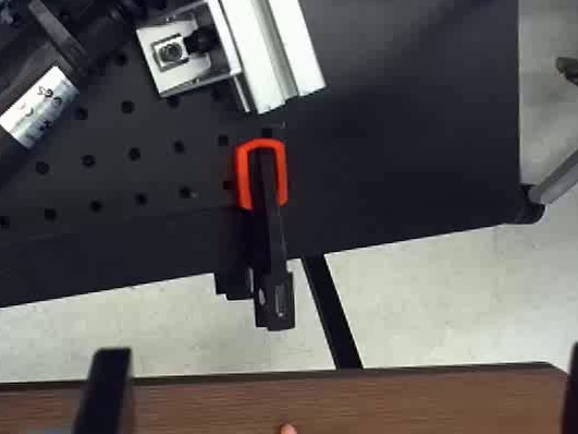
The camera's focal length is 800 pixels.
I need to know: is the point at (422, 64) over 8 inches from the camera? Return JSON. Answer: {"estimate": true}
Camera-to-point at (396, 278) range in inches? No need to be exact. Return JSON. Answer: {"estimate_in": 52}
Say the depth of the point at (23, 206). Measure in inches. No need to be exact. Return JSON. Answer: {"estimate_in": 17}
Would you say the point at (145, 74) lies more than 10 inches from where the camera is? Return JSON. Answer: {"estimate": true}
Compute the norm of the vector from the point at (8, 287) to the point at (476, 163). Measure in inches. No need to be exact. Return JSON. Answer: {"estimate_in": 12}
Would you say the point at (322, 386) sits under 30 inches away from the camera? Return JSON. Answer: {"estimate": true}
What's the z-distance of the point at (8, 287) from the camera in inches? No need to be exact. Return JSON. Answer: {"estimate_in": 18}
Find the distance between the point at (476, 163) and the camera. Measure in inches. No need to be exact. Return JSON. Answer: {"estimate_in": 20}
